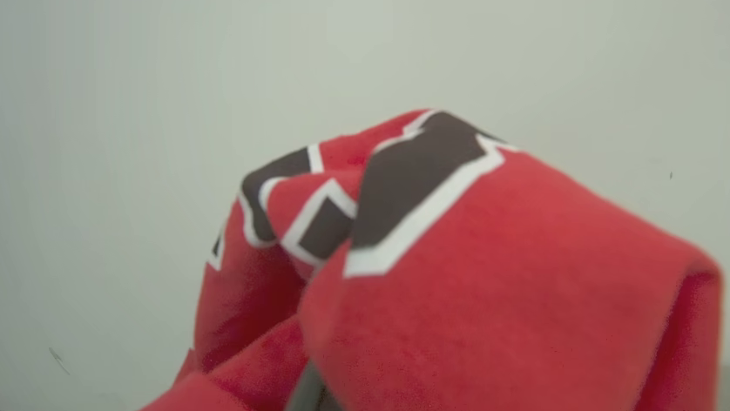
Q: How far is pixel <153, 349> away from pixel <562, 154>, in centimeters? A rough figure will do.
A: Approx. 64 cm.
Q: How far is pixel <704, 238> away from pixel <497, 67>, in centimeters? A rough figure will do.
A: Approx. 35 cm.
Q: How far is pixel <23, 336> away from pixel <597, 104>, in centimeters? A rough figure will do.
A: Approx. 88 cm.
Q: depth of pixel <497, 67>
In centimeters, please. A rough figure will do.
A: Approx. 49 cm.
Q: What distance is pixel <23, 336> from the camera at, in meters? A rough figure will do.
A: Approx. 0.67 m.
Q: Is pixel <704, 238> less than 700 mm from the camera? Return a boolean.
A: True
